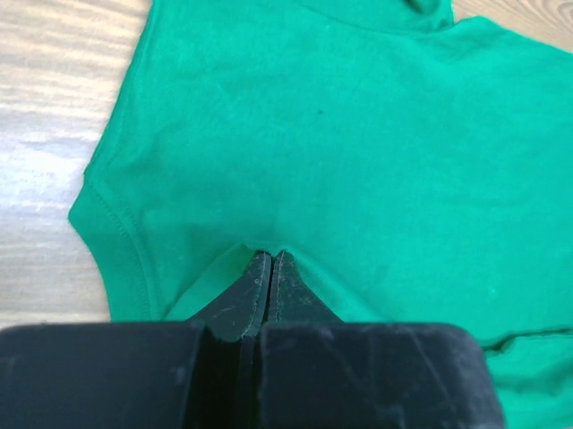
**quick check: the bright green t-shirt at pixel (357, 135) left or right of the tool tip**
Right.

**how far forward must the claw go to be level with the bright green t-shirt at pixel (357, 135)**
4.4 inches.

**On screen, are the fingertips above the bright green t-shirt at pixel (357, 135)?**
No.

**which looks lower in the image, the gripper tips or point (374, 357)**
Point (374, 357).

